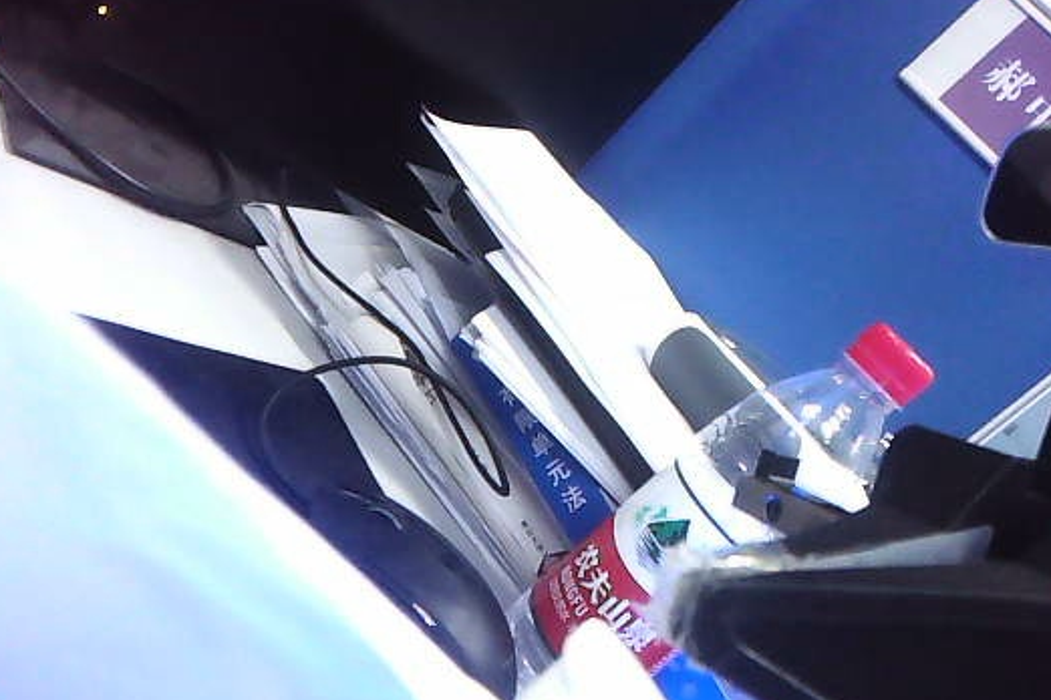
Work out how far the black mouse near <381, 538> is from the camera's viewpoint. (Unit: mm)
approximately 353 millimetres
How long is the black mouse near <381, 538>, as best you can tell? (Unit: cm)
approximately 10.1 centimetres
